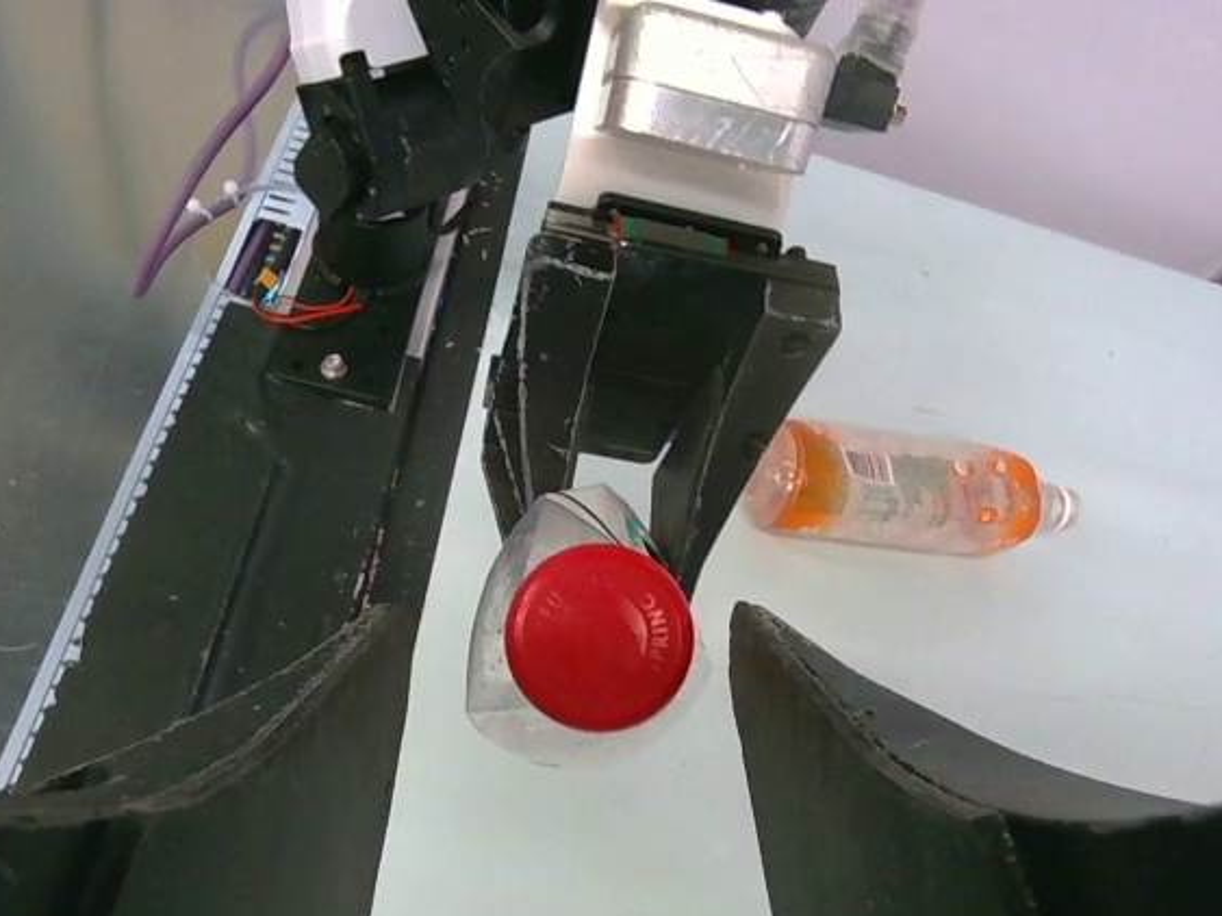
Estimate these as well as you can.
**Question:** gripper aperture needed for the red cap? Reply in plain English.
**Answer:** 3.1 cm wide.

**Question:** Compute the depth of the bottle @ (x=828, y=482) in camera coordinates. Reply in plain English.
**Answer:** It's about 47.3 cm away.

**Question:** Judging from the image, how far is the red cap @ (x=600, y=628) from the bottle @ (x=828, y=482)? Reply in plain English.
**Answer:** Looks like 36.3 cm.

